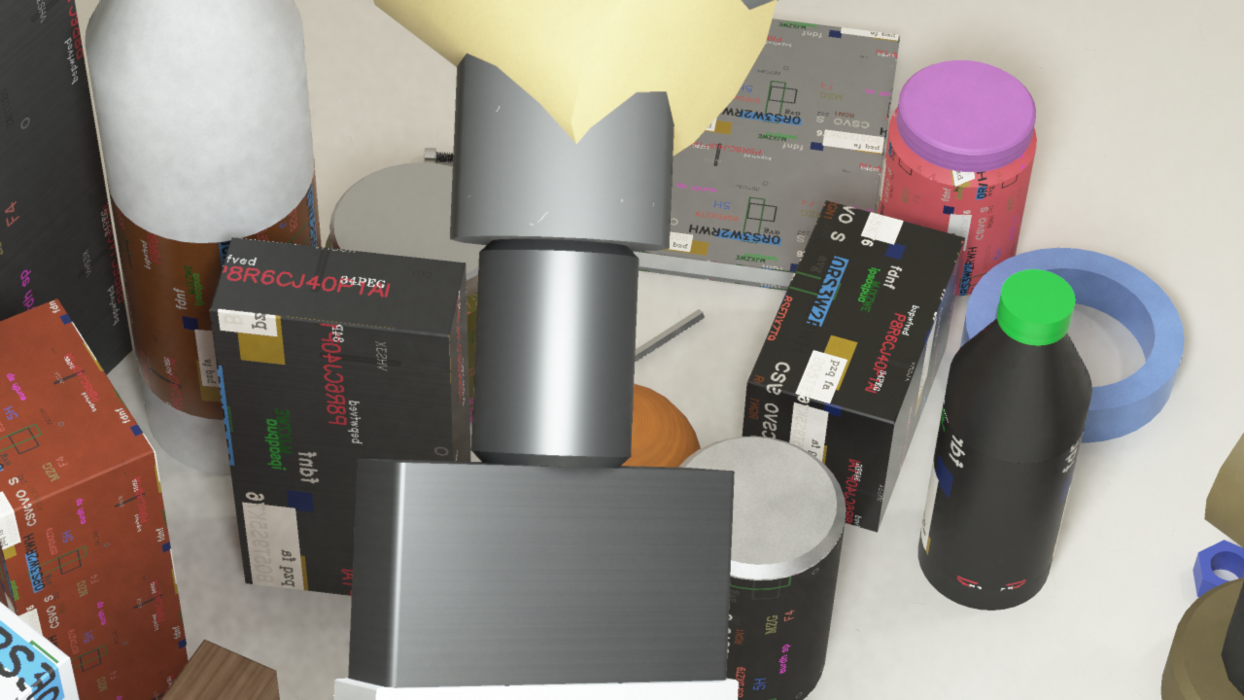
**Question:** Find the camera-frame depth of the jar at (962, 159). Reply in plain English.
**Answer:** The jar at (962, 159) has a depth from the camera of 126.0 centimetres.

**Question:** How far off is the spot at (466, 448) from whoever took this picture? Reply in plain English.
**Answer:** The spot at (466, 448) lies at roughly 116.4 centimetres from the camera.

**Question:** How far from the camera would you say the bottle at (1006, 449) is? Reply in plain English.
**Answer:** The z-distance from the camera to the bottle at (1006, 449) is 112.6 centimetres.

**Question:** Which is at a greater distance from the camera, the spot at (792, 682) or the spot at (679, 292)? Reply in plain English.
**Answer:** When the spot at (792, 682) and the spot at (679, 292) are compared by camera distance, the farther is the spot at (679, 292).

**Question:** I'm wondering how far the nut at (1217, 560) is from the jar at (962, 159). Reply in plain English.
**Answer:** As the crow flies, the jar at (962, 159) to the nut at (1217, 560) is 21.7 centimetres.

